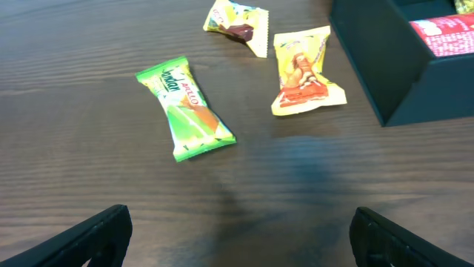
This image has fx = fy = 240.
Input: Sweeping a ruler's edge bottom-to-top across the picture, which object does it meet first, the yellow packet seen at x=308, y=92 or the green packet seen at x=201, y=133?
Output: the green packet
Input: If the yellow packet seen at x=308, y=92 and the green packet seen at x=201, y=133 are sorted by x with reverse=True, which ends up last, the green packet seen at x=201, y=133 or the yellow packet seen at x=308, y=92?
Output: the green packet
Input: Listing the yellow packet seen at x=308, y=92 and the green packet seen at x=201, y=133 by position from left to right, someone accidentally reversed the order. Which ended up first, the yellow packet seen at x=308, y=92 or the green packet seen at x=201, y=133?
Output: the yellow packet
